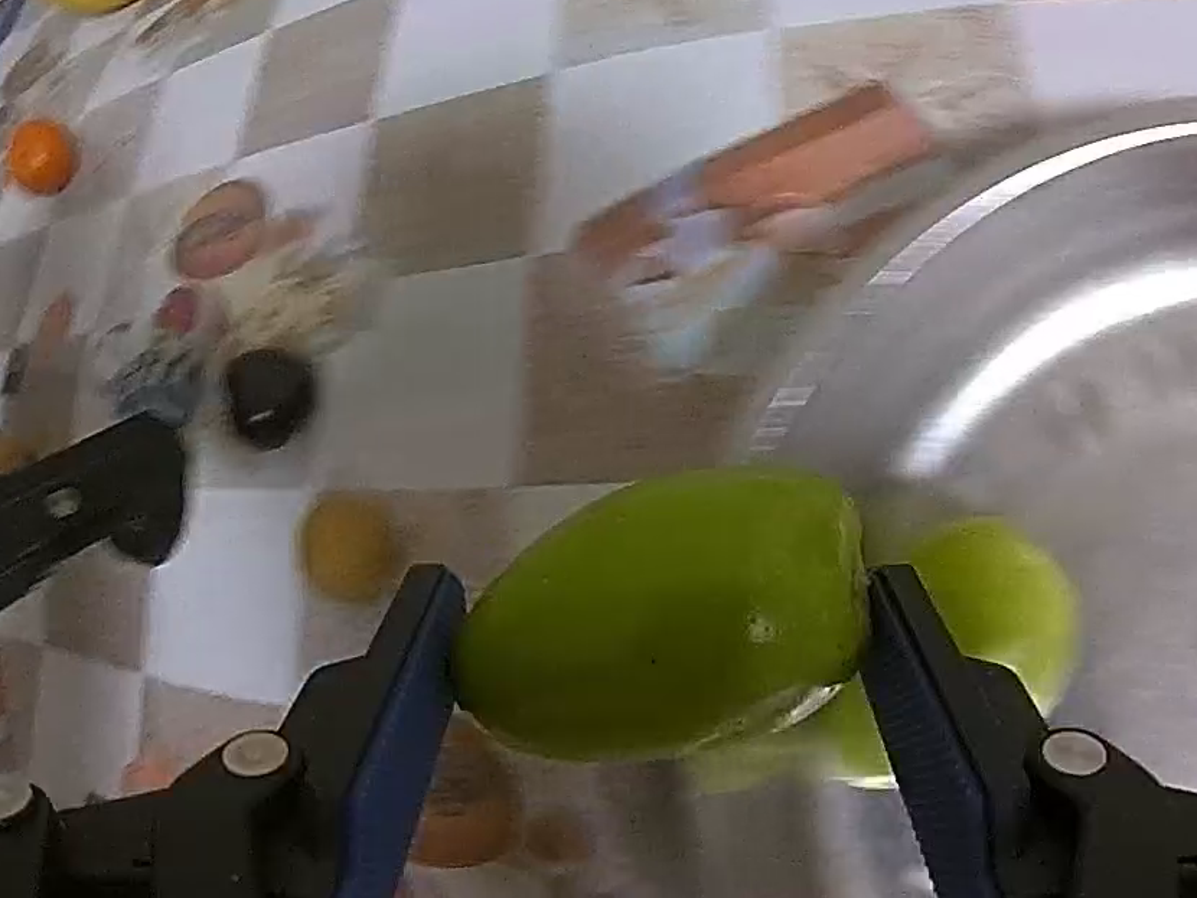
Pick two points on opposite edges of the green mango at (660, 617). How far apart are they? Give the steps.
Actual size ≈ 3.3 cm
Opposite edges: (631, 486), (689, 749)
Size in pixels = √((689 - 631)² + (749 - 486)²) = 269 px
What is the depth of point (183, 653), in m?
0.229
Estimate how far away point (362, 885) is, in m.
0.069
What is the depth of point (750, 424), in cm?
16.1
